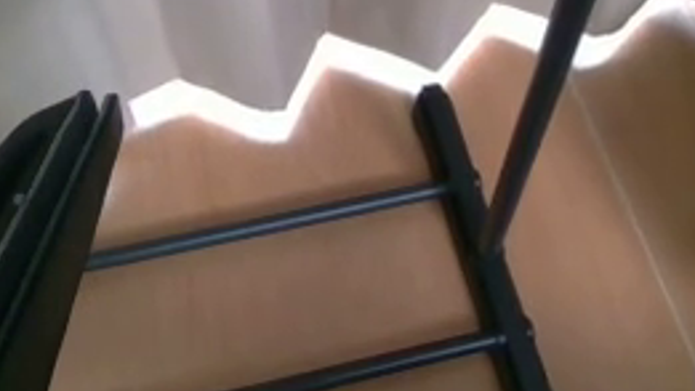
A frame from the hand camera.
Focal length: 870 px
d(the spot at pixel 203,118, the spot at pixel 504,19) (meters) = 0.359
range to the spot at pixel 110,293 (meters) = 0.860
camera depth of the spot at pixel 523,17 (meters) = 0.997
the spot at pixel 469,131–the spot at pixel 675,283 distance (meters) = 0.262
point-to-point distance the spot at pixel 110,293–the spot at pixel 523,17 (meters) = 0.543
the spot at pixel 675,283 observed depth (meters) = 0.869
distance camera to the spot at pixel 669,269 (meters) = 0.875
